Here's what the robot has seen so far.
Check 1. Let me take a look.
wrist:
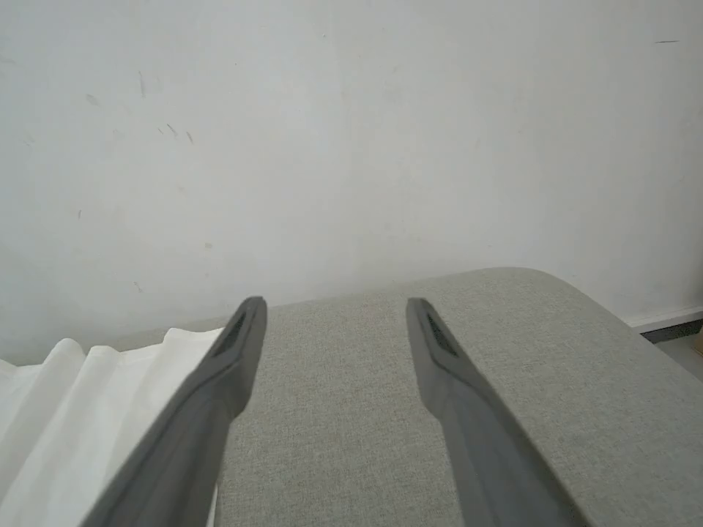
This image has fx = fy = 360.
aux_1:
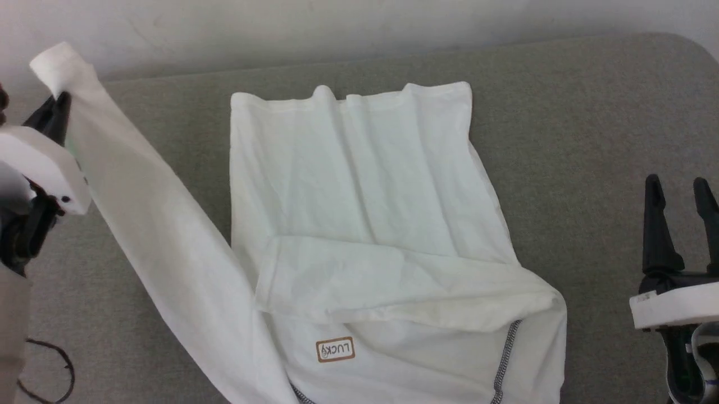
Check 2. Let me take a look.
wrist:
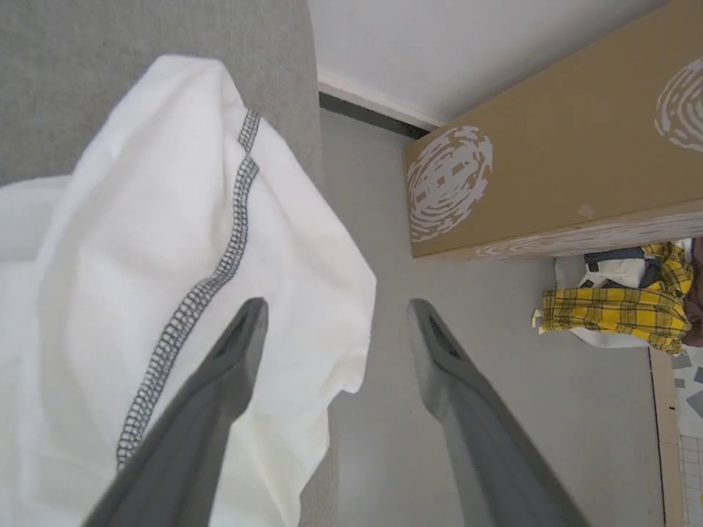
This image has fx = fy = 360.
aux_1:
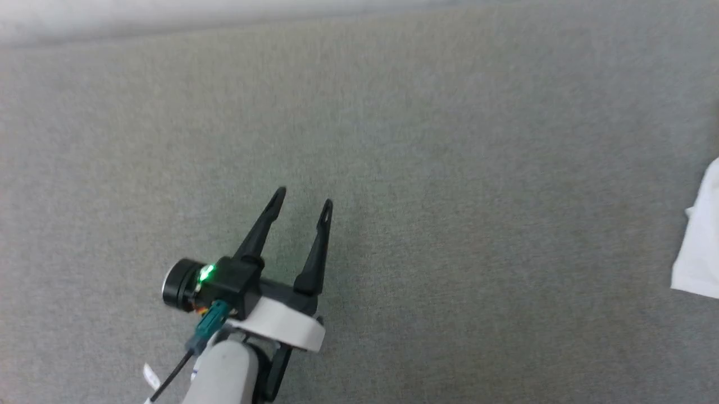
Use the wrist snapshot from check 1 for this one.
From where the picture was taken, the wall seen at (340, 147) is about 51.0 cm away.
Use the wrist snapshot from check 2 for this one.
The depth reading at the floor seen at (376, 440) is 64.2 cm.
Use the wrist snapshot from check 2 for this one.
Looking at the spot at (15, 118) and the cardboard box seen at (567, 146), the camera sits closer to the spot at (15, 118).
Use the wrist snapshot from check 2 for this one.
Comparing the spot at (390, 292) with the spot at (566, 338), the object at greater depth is the spot at (566, 338).
